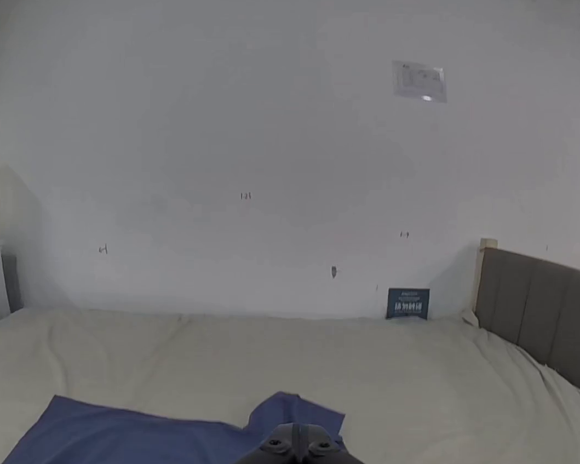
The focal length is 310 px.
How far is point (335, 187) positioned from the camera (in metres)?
1.166

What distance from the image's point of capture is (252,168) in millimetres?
1172

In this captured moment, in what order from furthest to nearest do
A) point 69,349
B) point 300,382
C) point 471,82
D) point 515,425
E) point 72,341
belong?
point 471,82 > point 72,341 > point 69,349 > point 300,382 > point 515,425

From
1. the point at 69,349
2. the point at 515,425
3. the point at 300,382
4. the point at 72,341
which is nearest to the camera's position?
the point at 515,425

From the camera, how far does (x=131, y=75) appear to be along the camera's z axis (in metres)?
1.166

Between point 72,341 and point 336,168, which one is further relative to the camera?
point 336,168

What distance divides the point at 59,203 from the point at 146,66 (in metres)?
0.723

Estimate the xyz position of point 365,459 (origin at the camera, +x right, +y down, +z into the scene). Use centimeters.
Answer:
(12.3, 35.9, 39.5)

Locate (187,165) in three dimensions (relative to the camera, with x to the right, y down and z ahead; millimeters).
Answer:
(-398, -273, 1180)

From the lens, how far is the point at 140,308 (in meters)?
1.212

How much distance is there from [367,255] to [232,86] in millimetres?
852

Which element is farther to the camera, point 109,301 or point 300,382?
point 109,301

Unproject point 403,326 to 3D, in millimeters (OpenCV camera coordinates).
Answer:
(409, 327, 1028)

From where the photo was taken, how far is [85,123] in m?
1.185

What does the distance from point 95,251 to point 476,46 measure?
1.920 meters

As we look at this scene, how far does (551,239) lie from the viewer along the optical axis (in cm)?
113.2

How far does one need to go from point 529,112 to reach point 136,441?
1.807 m

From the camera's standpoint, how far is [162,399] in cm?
55.2

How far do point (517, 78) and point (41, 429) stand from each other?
201.8 cm

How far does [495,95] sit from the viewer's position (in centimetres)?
111.7

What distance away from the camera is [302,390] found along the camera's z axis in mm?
616

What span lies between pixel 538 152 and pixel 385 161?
0.775 meters
